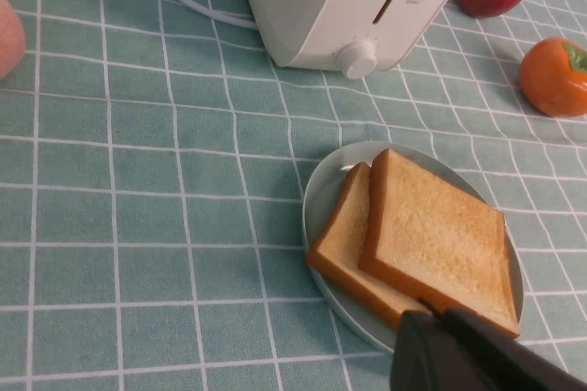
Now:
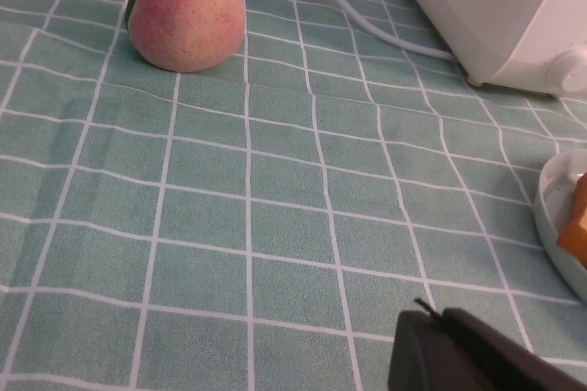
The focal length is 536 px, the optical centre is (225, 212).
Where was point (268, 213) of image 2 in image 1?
[53, 258]
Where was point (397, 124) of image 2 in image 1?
[193, 127]
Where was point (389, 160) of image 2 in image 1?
[180, 173]
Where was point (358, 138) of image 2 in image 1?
[153, 146]
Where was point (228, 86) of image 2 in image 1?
[15, 101]
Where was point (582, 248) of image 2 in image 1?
[321, 265]
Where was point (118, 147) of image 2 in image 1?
out of view
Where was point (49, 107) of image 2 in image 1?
out of view
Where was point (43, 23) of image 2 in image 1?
out of view
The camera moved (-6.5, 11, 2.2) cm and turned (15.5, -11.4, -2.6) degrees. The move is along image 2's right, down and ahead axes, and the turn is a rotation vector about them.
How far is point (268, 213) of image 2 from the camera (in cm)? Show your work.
Same point in image 1: (53, 258)
Lens distortion: small
Without the rotation = (53, 258) rotated by (-15.5, 11.4, 2.6) degrees = (154, 400)
Parallax in y = 400 - 213 = 187 px
Pixels from centre = 400 - 212 = 188 px
Depth = (focal length * move down - pixels from centre * move ahead) / parallax = (536 * 11 - 188 * 2.2) / 187 = (5896 - 413.6) / 187 = 5482.4 / 187 = 29.3 cm
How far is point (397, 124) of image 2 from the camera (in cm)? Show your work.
Same point in image 1: (193, 127)
Lens distortion: small
Without the rotation = (193, 127) rotated by (-15.5, 11.4, 2.6) degrees = (301, 274)
Parallax in y = 274 - 124 = 150 px
Pixels from centre = 274 - 212 = 62 px
Depth = (focal length * move down - pixels from centre * move ahead) / parallax = (536 * 11 - 62 * 2.2) / 150 = (5896 - 136.4) / 150 = 5759.6 / 150 = 38.4 cm
